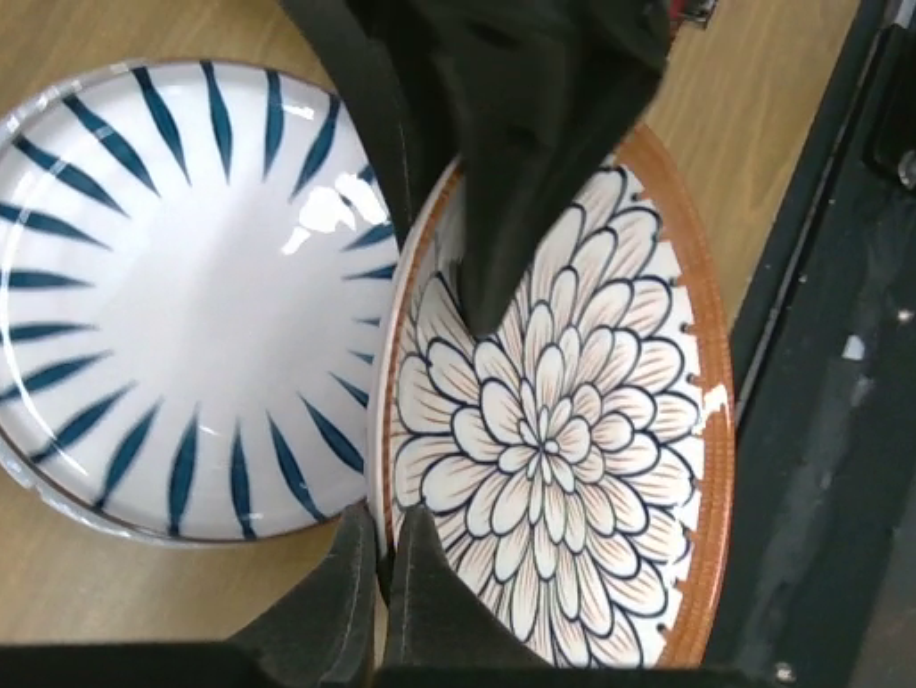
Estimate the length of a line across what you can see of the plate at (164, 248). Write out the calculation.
Physical span: about 19.7 cm
Opposite edges: (127, 535), (186, 63)
Span in the image = sqrt((186 - 127)^2 + (535 - 63)^2) = 476 px
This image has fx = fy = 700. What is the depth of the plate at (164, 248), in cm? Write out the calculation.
Depth = focal length * physical span / span in the image = 700 * 19.7 / 476 = 29.0 cm
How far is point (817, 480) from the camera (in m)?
0.417
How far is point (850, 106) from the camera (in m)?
0.455
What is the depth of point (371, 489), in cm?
13.8
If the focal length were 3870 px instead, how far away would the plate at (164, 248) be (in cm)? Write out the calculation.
Depth = focal length * physical span / span in the image = 3870 * 19.7 / 476 = 160.2 cm
